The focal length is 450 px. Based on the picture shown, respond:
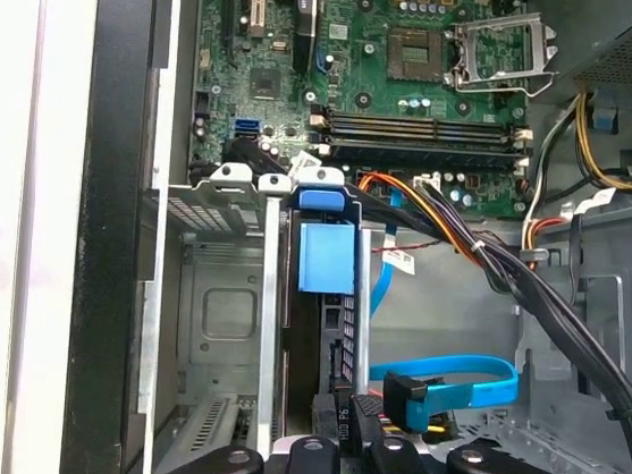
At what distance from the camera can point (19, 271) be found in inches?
12.17

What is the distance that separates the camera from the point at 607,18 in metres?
0.268

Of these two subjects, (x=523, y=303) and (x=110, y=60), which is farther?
(x=523, y=303)

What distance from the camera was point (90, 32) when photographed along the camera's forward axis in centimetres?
33.4

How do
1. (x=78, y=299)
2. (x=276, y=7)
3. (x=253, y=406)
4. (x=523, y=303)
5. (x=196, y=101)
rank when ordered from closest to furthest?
(x=78, y=299) < (x=523, y=303) < (x=253, y=406) < (x=196, y=101) < (x=276, y=7)

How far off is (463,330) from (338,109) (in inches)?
7.38

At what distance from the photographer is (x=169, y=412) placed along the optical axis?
265mm

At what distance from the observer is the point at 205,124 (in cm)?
31.3

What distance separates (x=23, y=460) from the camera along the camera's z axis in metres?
0.295

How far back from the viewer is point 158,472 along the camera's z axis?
0.577ft

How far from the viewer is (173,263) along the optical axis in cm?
28.8

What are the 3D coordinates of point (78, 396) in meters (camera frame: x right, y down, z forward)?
(-0.076, 0.051, 0.142)

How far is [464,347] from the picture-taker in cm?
33.3

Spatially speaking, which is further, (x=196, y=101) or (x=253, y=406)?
(x=196, y=101)

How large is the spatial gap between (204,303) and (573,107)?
1.004ft

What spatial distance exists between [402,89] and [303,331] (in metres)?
0.226

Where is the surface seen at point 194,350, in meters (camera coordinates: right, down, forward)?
(-0.084, 0.079, 0.310)

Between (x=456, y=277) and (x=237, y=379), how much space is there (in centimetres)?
17.7

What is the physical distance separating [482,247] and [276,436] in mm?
163

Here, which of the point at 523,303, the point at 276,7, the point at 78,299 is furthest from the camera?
the point at 276,7

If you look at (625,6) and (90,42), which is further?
(90,42)

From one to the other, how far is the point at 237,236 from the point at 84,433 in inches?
7.19

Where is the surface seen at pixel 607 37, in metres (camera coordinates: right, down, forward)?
(0.175, -0.119, 0.268)
